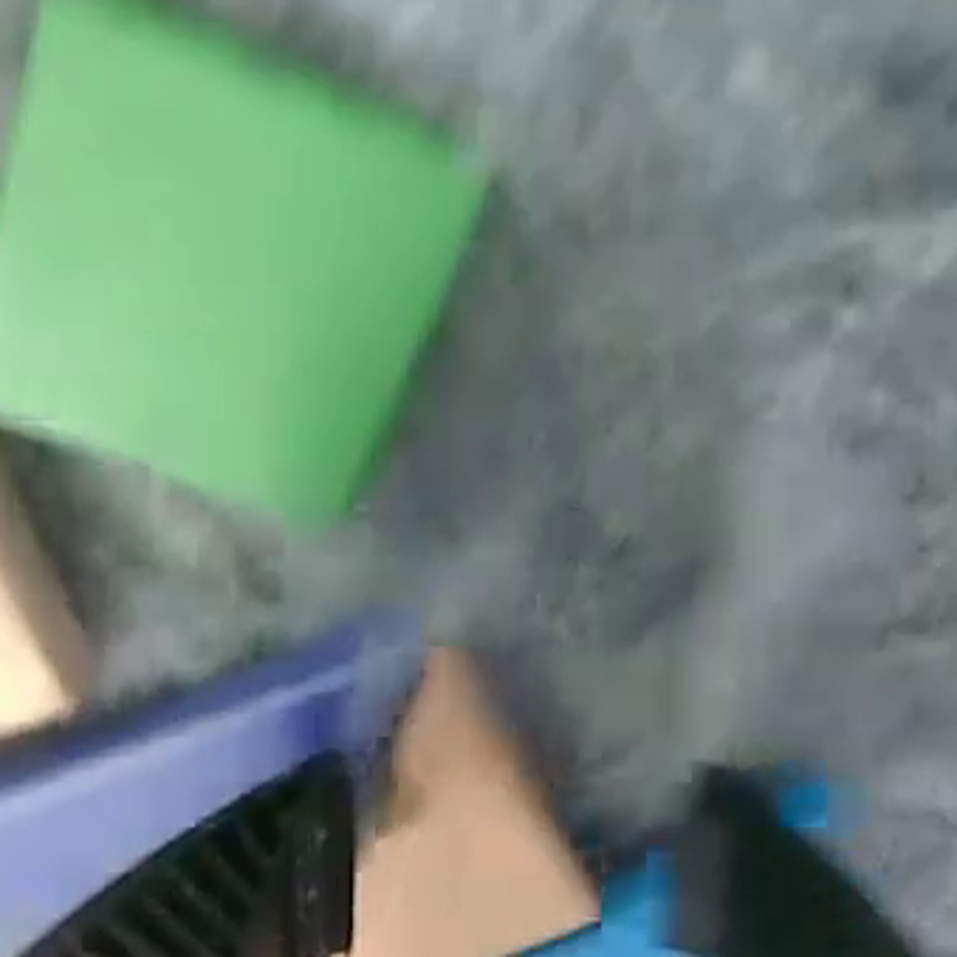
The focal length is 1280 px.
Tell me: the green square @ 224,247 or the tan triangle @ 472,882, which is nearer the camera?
the green square

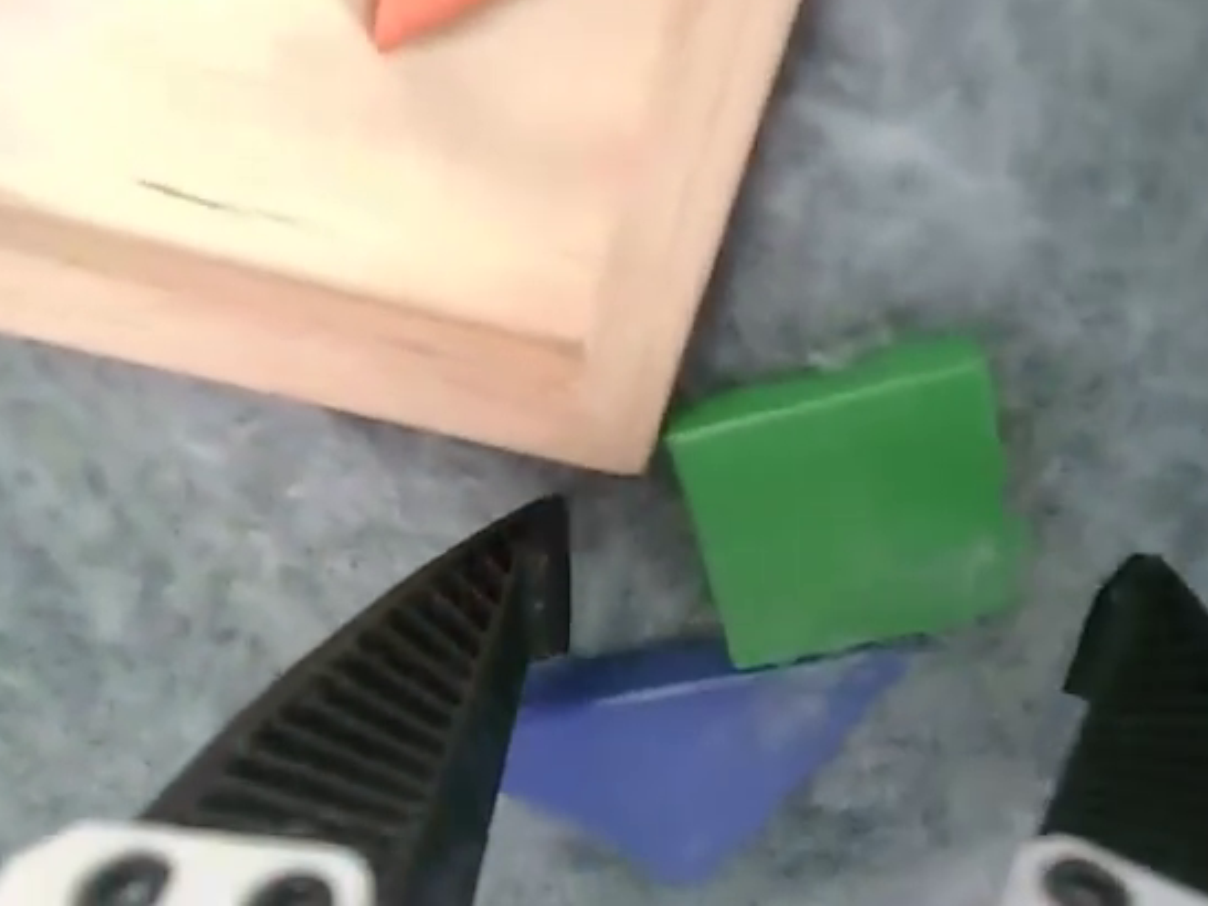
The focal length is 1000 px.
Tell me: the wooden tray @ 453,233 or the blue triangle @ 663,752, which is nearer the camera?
the wooden tray

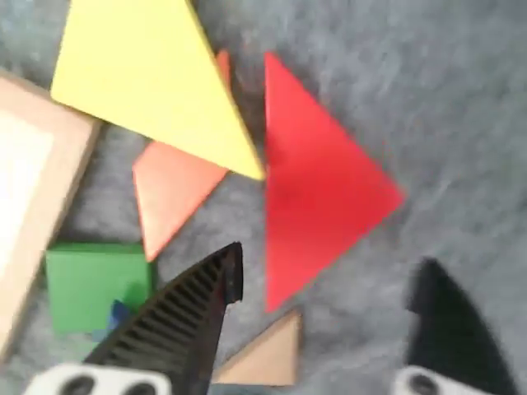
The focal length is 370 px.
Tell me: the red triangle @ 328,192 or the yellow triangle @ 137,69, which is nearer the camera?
the yellow triangle

